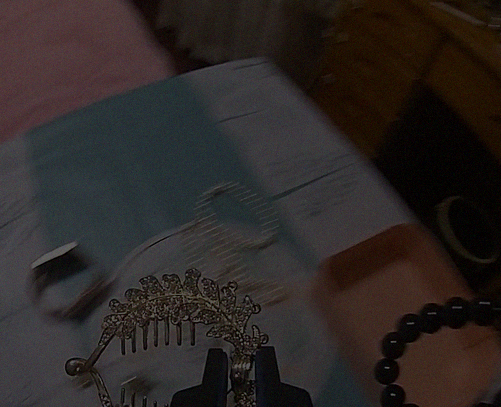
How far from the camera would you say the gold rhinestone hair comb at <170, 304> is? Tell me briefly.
The camera is 0.133 meters from the gold rhinestone hair comb at <170, 304>.
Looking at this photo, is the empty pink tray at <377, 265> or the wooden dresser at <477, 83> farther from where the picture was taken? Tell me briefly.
the wooden dresser
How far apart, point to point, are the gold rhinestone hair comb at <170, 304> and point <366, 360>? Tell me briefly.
Looks like 0.191 meters.
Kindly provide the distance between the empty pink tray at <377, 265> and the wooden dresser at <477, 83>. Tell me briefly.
Best guess: 0.619 meters.
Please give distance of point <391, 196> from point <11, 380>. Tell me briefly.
Just about 0.441 meters.
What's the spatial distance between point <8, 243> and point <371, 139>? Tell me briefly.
About 1.011 meters, straight-line.
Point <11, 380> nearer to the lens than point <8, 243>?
yes
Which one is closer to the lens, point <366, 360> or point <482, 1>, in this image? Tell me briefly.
point <366, 360>
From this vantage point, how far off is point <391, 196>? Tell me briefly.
Point <391, 196> sits about 0.410 meters away.
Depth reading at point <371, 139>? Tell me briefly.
1.073 meters.
